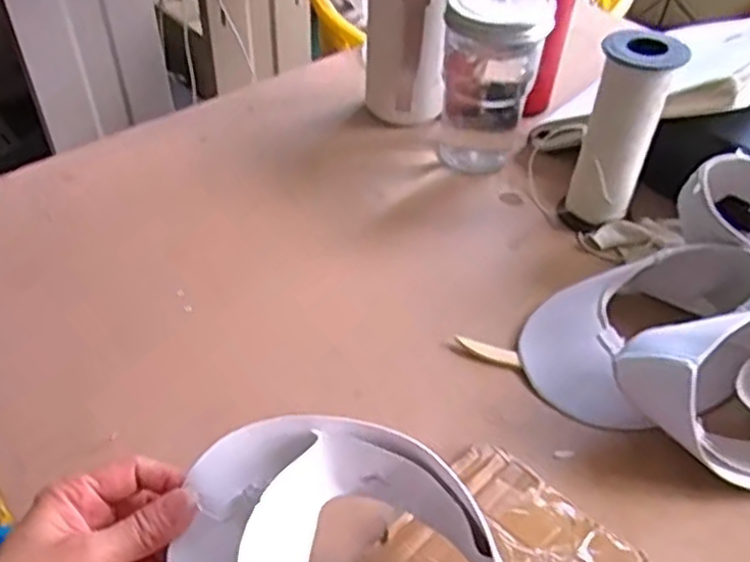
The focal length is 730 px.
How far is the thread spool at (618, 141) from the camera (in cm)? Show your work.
Endpoints: (656, 31), (574, 229)
Actual span ≈ 16.5 cm
Apparent span = √((656 - 574)² + (229 - 31)²) = 214 px
Distance = focal length × actual span / apparent span = 730 × 16.5 / 214 = 56.3 cm
